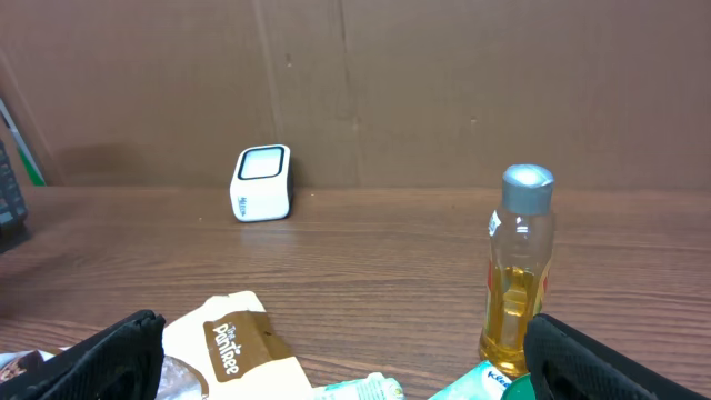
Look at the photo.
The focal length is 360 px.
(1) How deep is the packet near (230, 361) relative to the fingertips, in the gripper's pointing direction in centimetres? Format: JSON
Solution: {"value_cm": 14.5}
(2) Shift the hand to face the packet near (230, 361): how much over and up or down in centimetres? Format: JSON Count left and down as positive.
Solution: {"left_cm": 10.4, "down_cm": 18.0}
